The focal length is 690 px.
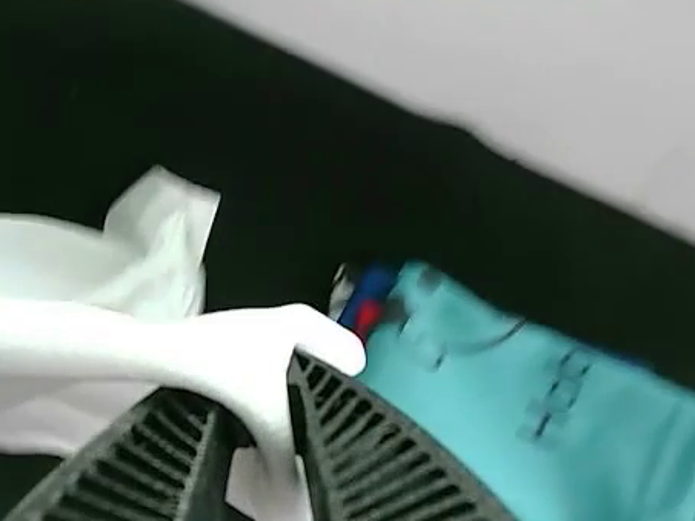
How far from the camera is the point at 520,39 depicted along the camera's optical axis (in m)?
0.504

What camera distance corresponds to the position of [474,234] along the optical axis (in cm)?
46.1

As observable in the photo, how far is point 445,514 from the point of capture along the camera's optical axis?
0.089m

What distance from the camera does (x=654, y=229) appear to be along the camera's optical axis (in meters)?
0.525

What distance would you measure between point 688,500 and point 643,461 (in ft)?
0.084

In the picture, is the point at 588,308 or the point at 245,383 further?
the point at 588,308

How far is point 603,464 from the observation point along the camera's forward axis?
1.186 feet

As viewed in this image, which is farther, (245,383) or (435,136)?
(435,136)

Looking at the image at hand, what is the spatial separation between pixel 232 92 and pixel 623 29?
27.5 cm

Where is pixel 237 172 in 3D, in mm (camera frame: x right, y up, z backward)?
(-66, 53, -415)

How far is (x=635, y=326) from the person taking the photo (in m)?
0.477

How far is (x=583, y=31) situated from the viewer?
0.494 metres

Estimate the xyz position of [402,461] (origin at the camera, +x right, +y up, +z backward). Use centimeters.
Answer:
(0.8, -2.8, -9.8)

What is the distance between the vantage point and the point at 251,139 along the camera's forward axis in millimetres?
428

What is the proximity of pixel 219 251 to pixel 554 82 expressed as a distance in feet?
0.970

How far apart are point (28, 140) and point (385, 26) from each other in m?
0.264

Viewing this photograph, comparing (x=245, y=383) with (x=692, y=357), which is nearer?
(x=245, y=383)

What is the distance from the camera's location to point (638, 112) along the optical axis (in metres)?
0.537

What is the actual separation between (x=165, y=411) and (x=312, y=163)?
336 mm

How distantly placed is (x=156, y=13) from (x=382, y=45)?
0.165 m

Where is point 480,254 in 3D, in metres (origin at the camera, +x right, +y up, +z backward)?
(0.087, 0.004, -0.456)
